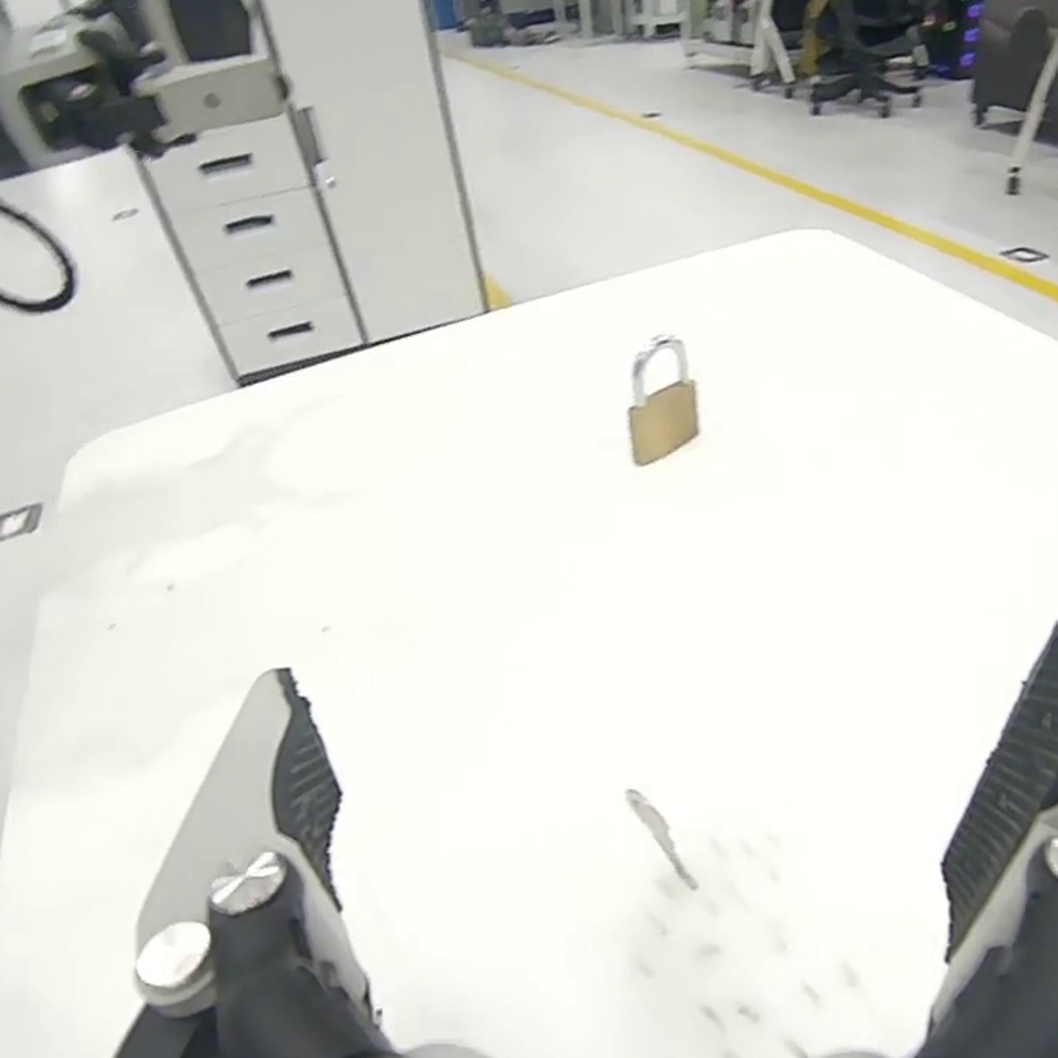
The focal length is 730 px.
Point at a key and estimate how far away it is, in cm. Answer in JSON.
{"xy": [659, 834], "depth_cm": 24.2}
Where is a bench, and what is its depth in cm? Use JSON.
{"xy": [401, 547], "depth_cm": 37.2}
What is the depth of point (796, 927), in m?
0.22
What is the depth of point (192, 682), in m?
0.32
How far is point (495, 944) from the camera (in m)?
0.23
